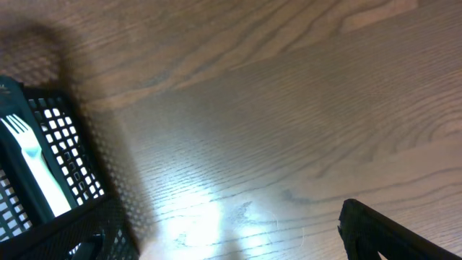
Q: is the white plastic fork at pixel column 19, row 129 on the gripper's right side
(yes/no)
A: no
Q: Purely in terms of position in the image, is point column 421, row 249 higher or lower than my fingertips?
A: Lower.
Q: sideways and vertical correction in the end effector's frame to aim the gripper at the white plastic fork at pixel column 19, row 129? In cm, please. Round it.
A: Left by 25 cm, down by 5 cm.
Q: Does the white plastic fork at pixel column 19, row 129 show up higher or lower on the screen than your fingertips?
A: Higher.
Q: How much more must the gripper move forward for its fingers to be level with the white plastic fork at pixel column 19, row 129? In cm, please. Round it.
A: About 18 cm.
